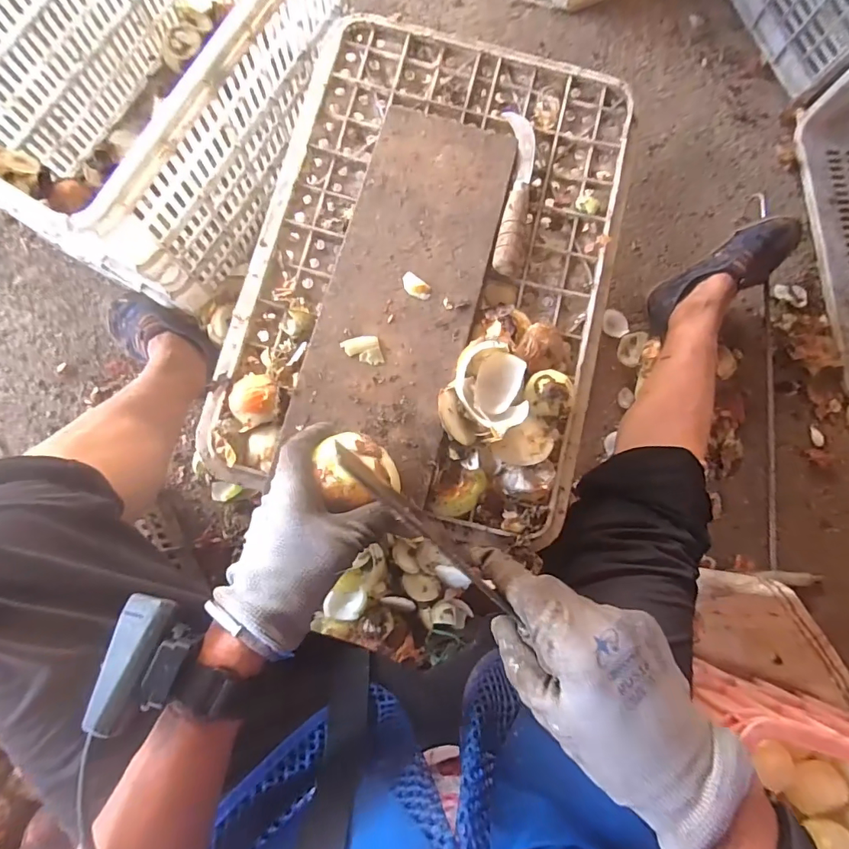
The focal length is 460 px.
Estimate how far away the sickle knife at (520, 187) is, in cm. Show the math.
Edge pixels: (519, 114), (509, 278)
True span across the line of sight ≈ 16.1 cm
Span in the image = sqrt((519 - 509)^2 + (278 - 114)^2) = 164 px
Depth = focal length * true span / span in the image = 460 * 16.1 / 164 = 45.2 cm
